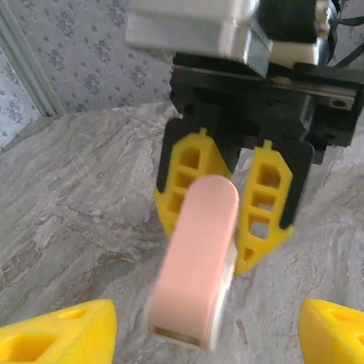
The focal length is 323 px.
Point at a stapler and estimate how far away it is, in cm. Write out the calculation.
Position in the image: (198, 247)
Edges: (177, 342), (219, 176)
Size in pixels = √((219 - 177)² + (342 - 176)²) = 171 px
Actual size ≈ 6.6 cm
Depth = focal length × actual size / size in pixels = 323 × 6.6 / 171 = 12.5 cm
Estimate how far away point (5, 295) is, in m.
0.361
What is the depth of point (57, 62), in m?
0.715
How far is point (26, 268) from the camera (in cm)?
38.7
